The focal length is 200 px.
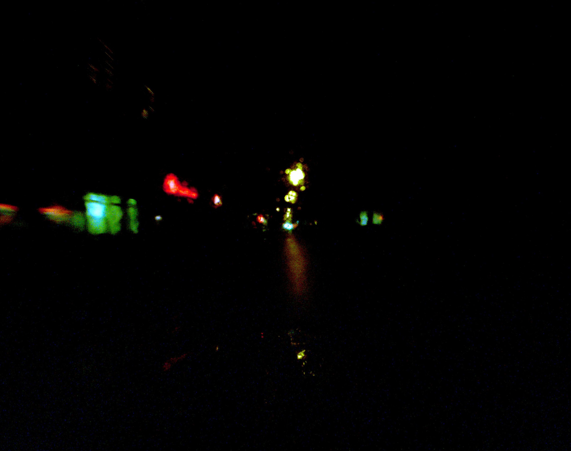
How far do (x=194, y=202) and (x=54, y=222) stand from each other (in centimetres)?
792

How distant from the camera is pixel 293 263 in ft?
28.1

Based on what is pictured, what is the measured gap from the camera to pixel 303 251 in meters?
11.6

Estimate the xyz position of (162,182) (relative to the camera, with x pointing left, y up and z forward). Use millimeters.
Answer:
(7169, 2598, 11579)

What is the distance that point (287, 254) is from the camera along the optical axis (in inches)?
428

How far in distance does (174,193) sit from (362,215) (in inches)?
808

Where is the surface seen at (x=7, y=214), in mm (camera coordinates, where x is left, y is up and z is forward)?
(9459, 444, 6785)

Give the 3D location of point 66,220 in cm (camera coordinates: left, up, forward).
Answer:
(916, 28, 835)

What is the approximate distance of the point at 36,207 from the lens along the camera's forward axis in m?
5.73

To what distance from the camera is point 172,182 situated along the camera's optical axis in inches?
484

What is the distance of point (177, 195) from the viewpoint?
1312 cm

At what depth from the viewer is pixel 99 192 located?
950cm

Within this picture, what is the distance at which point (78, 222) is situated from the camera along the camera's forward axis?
8.85 metres

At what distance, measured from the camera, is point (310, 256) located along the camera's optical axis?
998 centimetres
